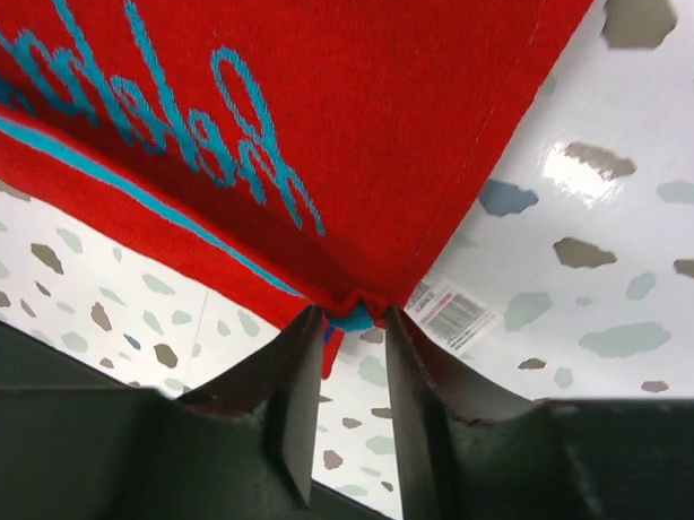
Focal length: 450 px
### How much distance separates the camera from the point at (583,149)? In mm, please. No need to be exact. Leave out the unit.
125

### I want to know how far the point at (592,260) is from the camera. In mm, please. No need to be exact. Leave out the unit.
142

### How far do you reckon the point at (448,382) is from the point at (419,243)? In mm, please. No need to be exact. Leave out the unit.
74

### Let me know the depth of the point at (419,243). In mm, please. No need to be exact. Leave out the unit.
150

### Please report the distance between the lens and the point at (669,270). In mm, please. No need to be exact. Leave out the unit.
137

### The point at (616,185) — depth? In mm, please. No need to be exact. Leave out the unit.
127

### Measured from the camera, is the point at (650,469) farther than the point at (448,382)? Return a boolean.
False

